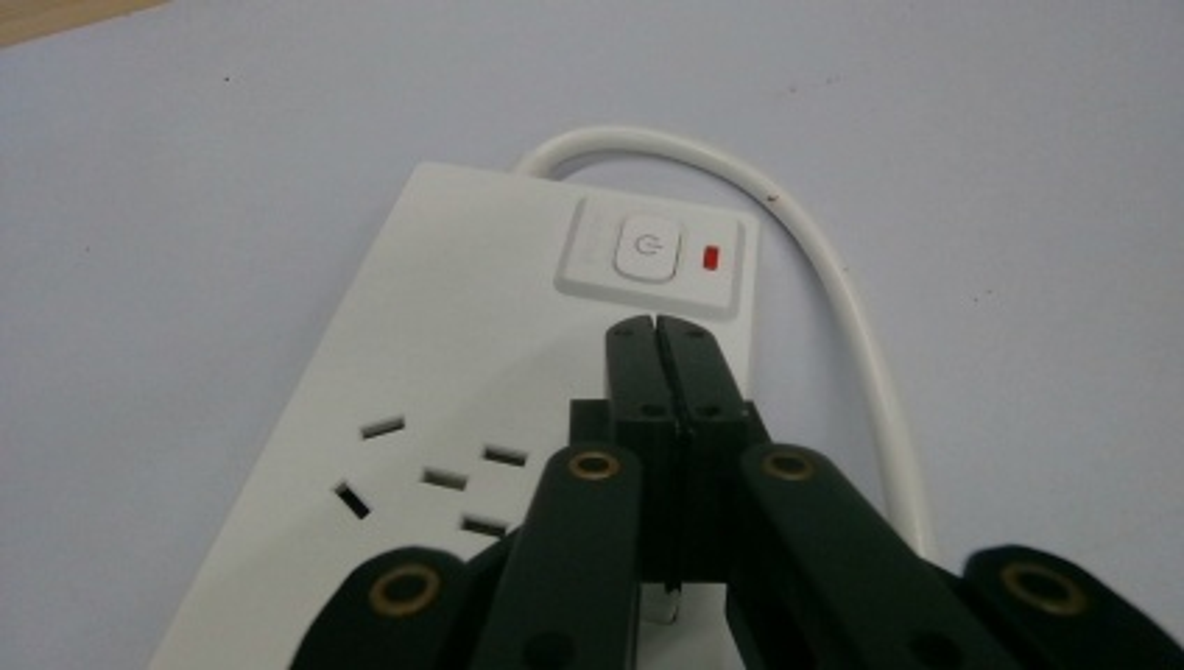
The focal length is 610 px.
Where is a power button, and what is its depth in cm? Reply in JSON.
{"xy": [652, 235], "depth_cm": 13.5}
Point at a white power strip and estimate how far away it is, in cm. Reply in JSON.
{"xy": [515, 261], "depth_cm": 13.3}
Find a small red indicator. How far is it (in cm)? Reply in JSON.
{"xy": [707, 249], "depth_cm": 13.4}
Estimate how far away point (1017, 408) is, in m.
0.143
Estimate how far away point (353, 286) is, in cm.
12.9
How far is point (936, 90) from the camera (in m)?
0.208
